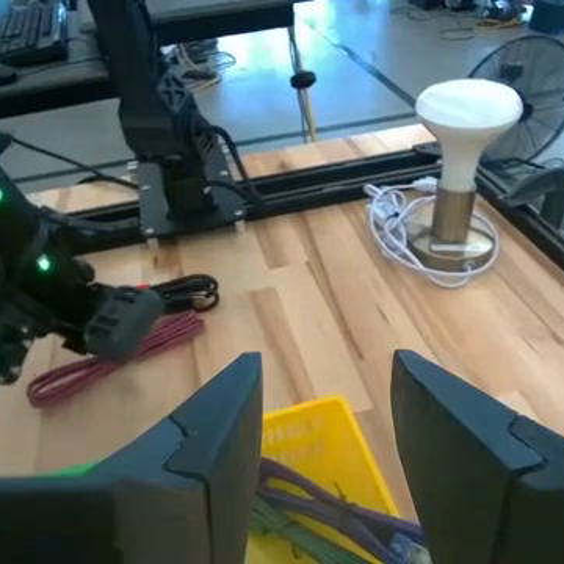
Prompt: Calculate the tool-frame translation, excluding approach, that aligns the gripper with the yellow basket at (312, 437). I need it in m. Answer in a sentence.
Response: To center the yellow basket at (312, 437) on the tool axis, the gripper moves 0.010 m right and 0.174 m down.

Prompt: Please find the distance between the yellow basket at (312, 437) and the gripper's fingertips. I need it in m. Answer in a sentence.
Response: From the end effector fingertips to the yellow basket at (312, 437) it is 0.271 m.

